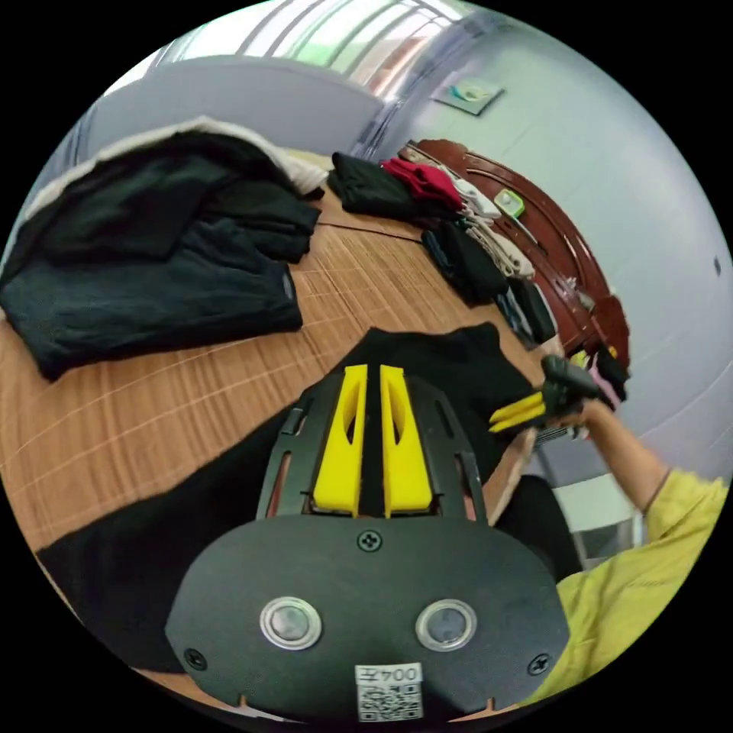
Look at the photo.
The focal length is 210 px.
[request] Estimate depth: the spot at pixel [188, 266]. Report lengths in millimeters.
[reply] 248 millimeters.
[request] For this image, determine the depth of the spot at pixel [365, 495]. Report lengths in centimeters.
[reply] I'd estimate 24.8 centimeters.
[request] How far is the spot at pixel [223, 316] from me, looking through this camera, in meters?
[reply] Close to 0.250 meters.
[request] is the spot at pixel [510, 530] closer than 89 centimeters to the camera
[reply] yep
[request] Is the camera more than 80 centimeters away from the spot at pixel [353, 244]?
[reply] nope
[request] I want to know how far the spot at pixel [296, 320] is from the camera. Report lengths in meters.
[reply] Roughly 0.322 meters.
